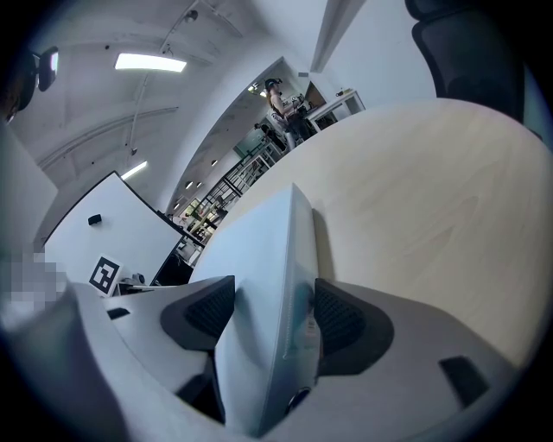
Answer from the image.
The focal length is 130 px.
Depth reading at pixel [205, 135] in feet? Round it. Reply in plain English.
Maybe 10 ft.

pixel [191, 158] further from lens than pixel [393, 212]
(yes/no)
yes

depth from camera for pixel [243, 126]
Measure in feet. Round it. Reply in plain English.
It's about 15 ft away.

